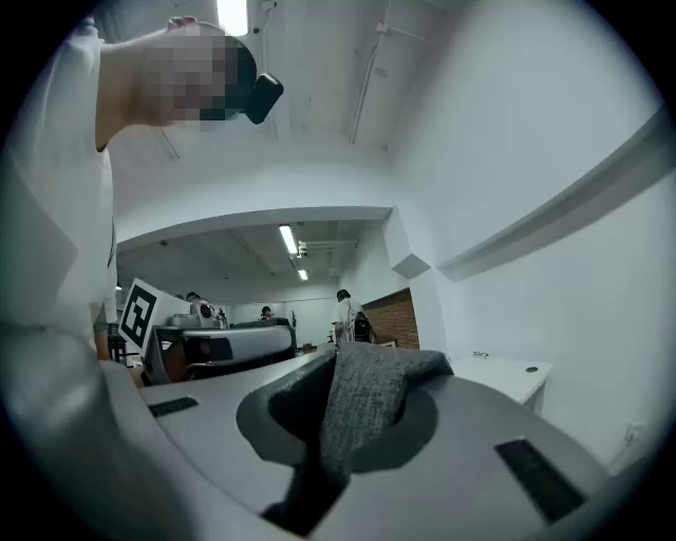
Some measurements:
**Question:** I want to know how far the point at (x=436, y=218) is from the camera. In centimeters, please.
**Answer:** Close to 114.0 centimeters.

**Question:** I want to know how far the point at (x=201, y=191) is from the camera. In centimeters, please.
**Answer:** Close to 138.4 centimeters.

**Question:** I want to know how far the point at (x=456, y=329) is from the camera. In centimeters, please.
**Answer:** Close to 109.1 centimeters.

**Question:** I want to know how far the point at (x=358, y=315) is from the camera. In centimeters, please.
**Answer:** Close to 203.7 centimeters.

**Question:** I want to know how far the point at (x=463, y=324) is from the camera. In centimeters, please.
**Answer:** Close to 109.4 centimeters.

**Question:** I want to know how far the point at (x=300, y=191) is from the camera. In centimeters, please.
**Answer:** Close to 146.1 centimeters.

